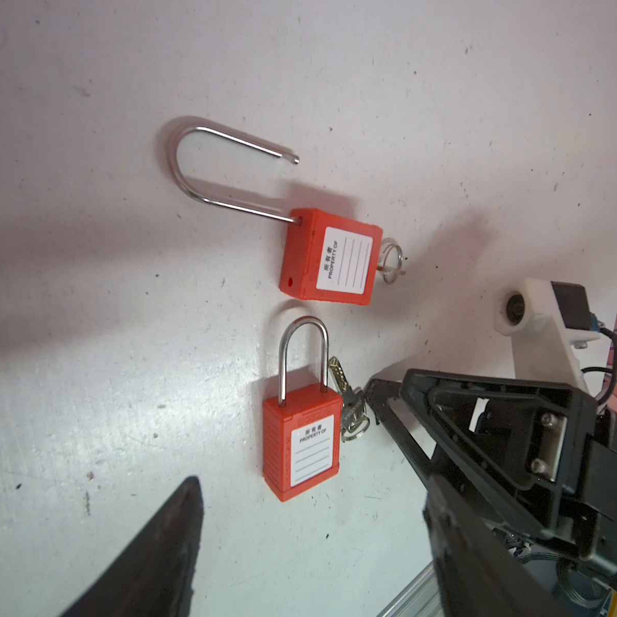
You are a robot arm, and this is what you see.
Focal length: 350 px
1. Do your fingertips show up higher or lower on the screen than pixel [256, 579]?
Higher
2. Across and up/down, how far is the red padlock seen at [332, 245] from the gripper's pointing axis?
Right: 1.1 centimetres, up: 3.8 centimetres
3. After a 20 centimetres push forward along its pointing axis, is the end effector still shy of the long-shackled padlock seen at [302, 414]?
No
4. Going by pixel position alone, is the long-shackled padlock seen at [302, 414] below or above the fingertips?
Above
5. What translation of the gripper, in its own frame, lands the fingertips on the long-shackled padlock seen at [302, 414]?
Left: 0.4 centimetres, down: 3.4 centimetres, forward: 6.7 centimetres
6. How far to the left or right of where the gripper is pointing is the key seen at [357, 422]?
Right: 3.0 centimetres
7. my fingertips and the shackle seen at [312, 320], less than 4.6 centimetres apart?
No
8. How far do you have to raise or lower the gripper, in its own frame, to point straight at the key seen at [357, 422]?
Down: 7.8 centimetres
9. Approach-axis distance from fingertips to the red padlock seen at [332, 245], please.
9.3 centimetres
